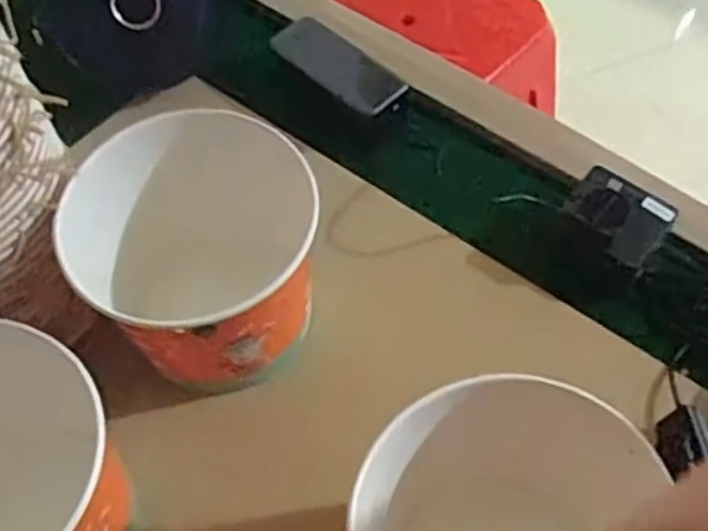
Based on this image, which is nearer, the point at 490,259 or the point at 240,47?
the point at 490,259

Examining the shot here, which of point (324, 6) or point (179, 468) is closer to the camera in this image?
point (179, 468)

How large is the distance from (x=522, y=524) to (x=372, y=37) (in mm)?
474

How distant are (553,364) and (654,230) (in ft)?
0.420

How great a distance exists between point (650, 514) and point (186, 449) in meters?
0.349

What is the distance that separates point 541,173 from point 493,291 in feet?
0.427

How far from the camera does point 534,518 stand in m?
0.539

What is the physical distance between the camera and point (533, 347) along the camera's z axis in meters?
0.629

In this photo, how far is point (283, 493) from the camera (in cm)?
59.6

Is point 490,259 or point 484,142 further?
point 484,142

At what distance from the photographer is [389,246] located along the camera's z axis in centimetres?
65.2

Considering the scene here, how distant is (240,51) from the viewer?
72.5cm

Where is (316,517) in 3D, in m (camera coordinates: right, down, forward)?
(-0.024, 0.166, 0.549)

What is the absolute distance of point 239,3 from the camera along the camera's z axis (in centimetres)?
74.1

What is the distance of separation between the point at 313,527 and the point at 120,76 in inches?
16.76

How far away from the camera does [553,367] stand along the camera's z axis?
0.626m

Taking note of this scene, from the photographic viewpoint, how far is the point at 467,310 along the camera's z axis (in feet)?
2.079

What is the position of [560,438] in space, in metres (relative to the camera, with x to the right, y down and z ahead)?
(0.138, 0.115, 0.548)

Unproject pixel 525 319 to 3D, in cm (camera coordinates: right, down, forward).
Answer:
(13.1, 4.1, 62.8)

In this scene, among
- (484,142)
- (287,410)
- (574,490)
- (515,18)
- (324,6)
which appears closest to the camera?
(574,490)

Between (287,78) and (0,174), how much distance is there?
0.971 ft

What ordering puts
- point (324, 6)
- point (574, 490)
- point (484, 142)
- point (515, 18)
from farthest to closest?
1. point (515, 18)
2. point (324, 6)
3. point (484, 142)
4. point (574, 490)

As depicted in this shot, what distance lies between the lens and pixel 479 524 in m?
0.535
